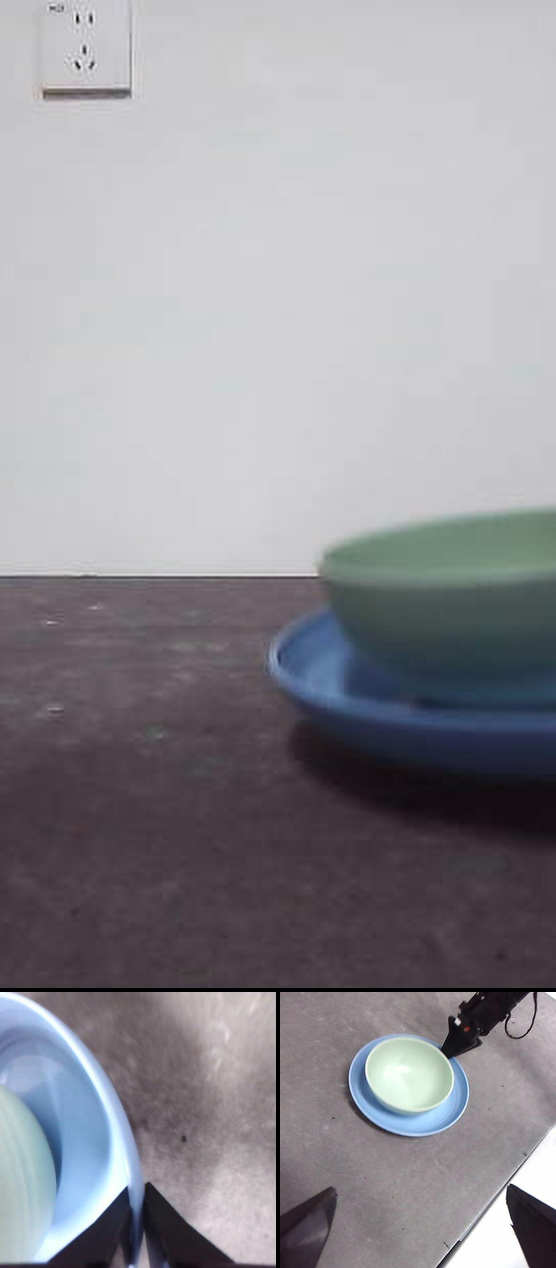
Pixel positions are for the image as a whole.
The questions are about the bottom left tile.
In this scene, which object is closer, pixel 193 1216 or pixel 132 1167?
pixel 132 1167

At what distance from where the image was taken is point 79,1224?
0.502 feet

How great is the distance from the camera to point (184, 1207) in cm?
15.3

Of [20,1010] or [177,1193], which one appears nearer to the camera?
[20,1010]

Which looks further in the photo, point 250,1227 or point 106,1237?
point 250,1227

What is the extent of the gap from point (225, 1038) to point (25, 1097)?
121 millimetres

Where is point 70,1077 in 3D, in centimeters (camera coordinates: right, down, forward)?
(-3.6, -2.8, 13.9)

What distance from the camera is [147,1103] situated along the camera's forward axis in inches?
6.07

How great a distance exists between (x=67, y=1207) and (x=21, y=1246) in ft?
0.145

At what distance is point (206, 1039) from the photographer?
0.135m

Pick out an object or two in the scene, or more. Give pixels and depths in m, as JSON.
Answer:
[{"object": "plate", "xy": [82, 1135], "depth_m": 0.144}]

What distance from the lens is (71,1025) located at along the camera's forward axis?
0.172 m

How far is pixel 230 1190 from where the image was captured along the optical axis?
140mm

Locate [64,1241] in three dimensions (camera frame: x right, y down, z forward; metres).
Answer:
(-0.045, 0.068, 0.161)

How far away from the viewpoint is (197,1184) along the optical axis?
0.485 feet

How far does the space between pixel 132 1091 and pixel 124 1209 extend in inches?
3.22

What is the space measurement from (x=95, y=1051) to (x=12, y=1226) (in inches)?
4.28

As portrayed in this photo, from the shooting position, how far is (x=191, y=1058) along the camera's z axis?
13.9cm
